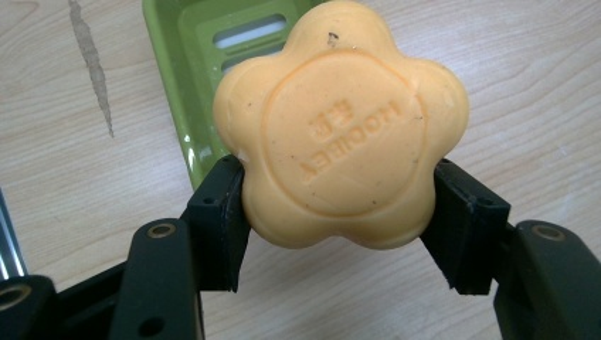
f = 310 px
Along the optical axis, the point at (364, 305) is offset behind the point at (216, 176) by 9.3 cm.
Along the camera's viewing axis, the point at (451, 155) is 17.3 cm out.
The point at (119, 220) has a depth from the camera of 17.4 cm.
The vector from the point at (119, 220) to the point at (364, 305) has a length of 14.6 cm.
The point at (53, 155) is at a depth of 17.8 cm.
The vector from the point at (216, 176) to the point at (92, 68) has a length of 16.0 cm.
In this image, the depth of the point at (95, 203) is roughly 17.5 cm.
